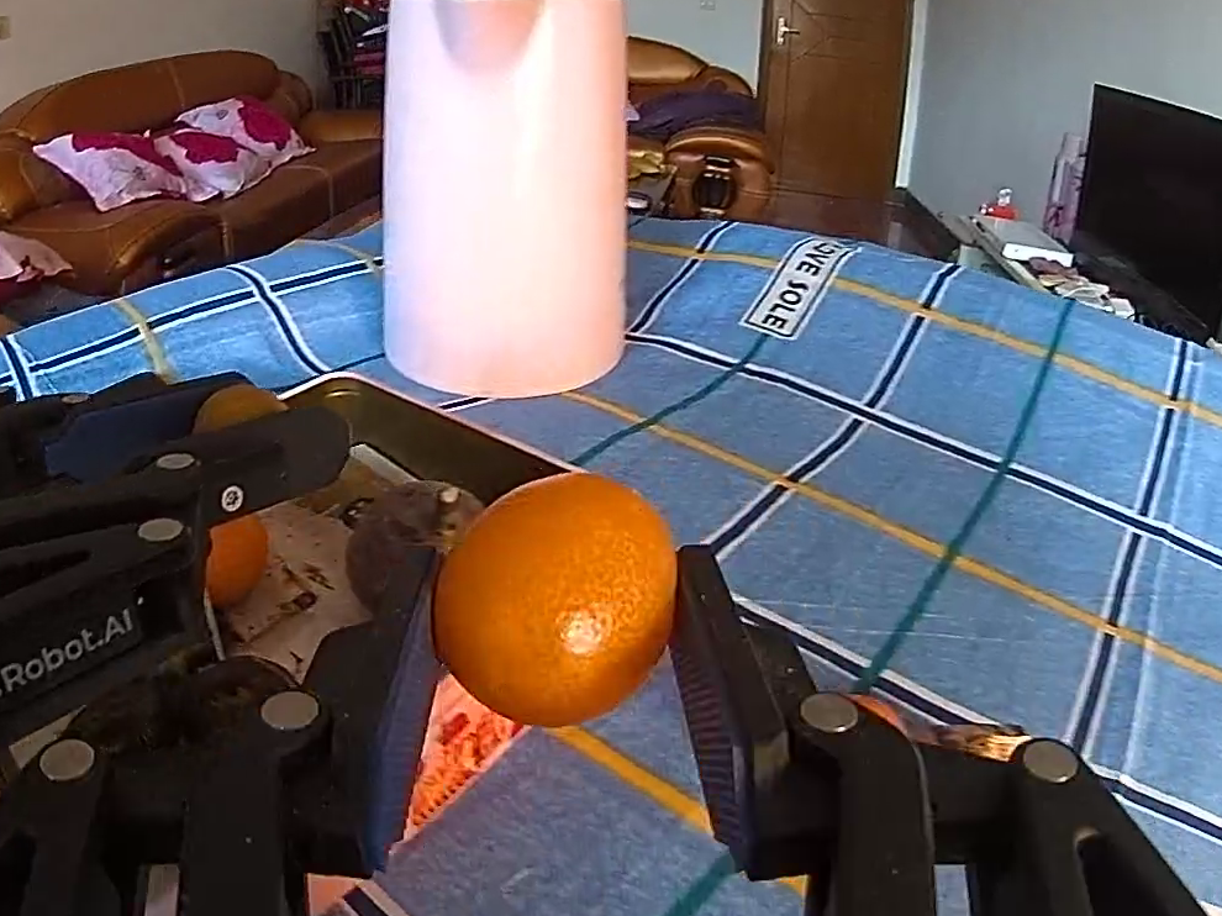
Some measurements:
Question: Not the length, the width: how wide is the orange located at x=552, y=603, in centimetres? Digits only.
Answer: 3.4

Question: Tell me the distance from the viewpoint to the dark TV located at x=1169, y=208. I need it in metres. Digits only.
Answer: 1.264

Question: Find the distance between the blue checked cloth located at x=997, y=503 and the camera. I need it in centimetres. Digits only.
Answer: 29.8

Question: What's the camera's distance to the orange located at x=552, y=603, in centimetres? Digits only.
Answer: 10.0

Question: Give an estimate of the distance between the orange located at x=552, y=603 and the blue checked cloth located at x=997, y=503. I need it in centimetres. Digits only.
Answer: 28.5

